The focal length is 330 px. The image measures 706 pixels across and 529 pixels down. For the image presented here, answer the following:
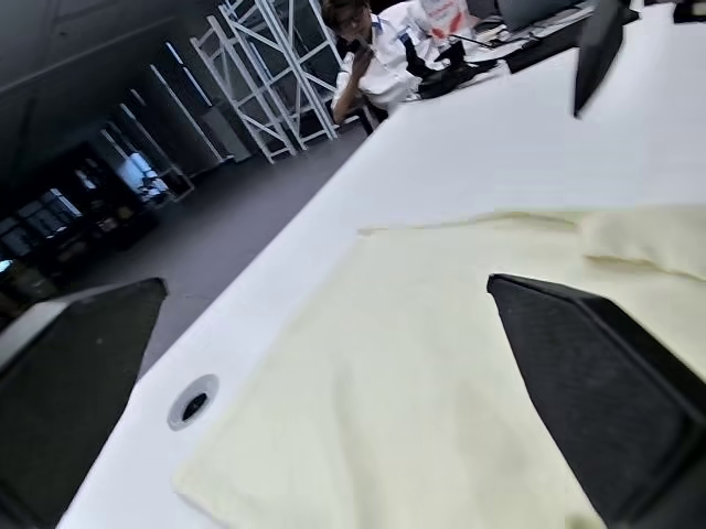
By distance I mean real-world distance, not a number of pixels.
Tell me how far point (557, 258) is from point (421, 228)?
17.6cm

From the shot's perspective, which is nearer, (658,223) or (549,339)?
(549,339)

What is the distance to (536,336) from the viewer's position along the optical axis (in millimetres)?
76

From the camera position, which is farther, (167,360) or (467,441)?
(167,360)

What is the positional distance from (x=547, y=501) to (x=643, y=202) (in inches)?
9.38

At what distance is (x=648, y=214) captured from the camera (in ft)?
0.805

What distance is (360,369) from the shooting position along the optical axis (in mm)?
283

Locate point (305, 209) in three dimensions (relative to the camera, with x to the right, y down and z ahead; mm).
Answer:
(-99, -148, 711)

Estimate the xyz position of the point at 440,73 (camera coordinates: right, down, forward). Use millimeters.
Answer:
(227, -524, 852)

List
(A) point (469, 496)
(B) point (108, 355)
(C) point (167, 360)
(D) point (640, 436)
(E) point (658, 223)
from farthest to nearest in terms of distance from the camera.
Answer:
(C) point (167, 360)
(E) point (658, 223)
(A) point (469, 496)
(B) point (108, 355)
(D) point (640, 436)

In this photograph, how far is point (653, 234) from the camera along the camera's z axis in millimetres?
230

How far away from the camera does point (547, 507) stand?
0.496 feet

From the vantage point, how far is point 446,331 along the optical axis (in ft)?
0.877

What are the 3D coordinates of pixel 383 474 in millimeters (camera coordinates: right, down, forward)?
(19, 119, 203)

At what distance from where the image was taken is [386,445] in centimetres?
21.7

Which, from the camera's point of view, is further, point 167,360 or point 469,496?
point 167,360

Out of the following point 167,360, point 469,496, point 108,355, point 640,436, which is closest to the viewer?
point 640,436

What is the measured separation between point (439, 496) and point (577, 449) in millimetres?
142

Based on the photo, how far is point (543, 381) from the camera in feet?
0.244

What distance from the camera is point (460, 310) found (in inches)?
10.88

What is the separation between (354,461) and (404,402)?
50 mm

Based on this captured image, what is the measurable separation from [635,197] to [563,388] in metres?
0.286

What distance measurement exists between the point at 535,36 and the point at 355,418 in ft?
3.094
